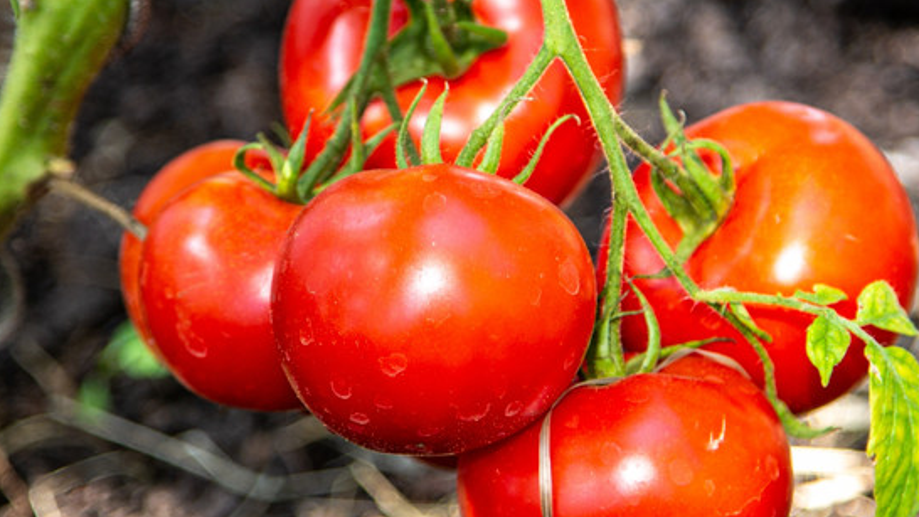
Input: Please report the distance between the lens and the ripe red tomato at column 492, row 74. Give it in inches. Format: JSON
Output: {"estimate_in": 16.7}
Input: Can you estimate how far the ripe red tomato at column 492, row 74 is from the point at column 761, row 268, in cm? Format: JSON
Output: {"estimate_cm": 7.2}
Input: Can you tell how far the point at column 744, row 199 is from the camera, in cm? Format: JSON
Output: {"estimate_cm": 41.0}
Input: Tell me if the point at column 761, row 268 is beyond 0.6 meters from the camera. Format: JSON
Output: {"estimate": false}
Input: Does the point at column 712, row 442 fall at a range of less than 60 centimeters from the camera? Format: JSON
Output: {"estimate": true}
